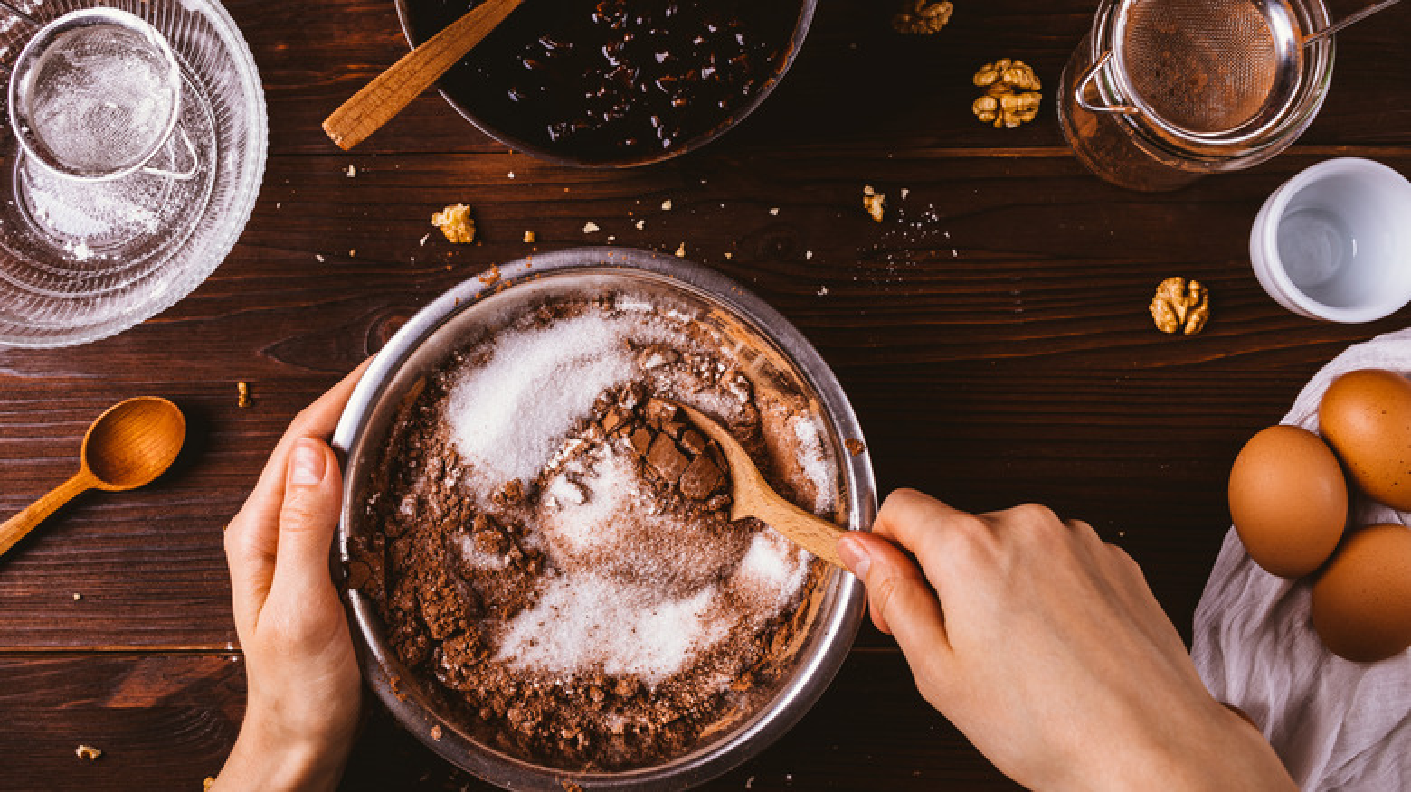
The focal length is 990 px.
[request] Can you estimate how wide the brown egg at x=1288, y=499 actually is? Roughly is fine.
[reply] Looks like 4 centimetres.
